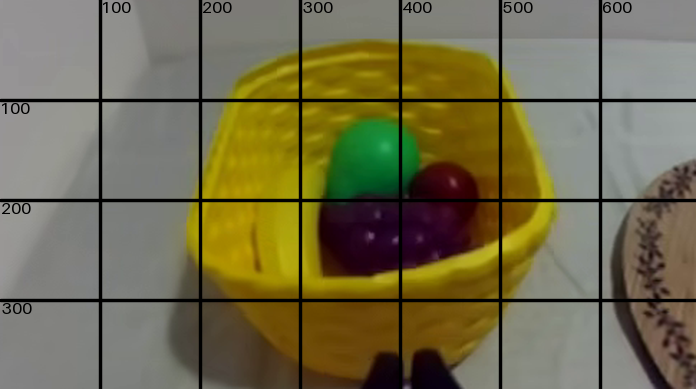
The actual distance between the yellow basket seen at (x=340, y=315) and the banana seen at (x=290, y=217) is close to 0.125 m.
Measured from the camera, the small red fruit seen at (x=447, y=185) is 0.365 m away.
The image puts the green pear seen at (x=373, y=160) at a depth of 0.371 m.
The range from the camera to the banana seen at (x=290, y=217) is 0.356 m.
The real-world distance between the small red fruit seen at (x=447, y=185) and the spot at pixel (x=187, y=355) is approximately 0.203 m.
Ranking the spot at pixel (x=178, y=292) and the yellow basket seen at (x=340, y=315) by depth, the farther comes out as the spot at pixel (x=178, y=292).
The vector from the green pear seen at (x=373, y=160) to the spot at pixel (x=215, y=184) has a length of 0.116 m.
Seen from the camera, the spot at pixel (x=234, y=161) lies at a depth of 0.339 m.
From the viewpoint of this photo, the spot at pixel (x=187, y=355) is 0.336 m away.
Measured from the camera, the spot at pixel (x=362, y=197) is 0.345 m away.
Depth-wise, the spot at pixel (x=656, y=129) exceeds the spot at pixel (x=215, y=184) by 0.158 m.
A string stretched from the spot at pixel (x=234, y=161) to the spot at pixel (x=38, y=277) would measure 0.224 m.
